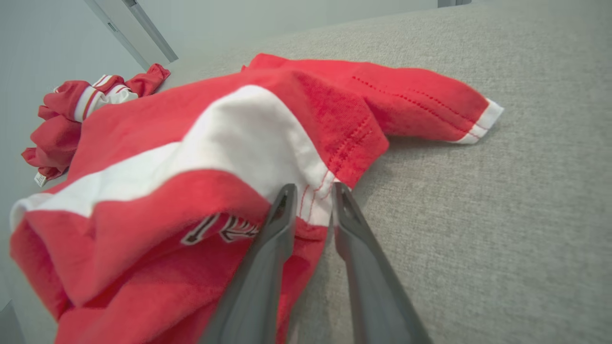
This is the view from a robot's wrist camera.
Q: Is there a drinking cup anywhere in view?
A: No, there is no drinking cup in view.
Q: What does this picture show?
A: A gripper with two dark fingers is reaching toward crumpled red and white fabric lying on a grey textured surface, with another bunched red and white piece farther back.
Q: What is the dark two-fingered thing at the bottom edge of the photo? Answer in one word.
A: Gripper
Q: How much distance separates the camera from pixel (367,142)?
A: Roughly 10.3 centimeters
